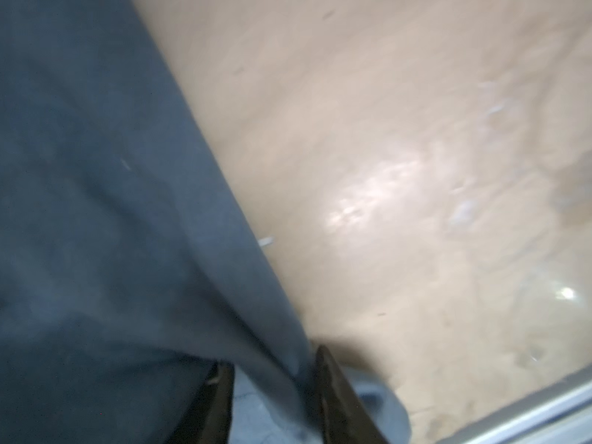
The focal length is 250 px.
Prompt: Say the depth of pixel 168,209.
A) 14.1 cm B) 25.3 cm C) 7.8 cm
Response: C

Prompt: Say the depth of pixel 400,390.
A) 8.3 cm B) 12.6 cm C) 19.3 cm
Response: B

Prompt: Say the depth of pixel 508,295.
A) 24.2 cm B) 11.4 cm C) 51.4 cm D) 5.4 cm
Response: B

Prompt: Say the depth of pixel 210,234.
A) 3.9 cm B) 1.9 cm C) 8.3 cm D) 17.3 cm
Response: C

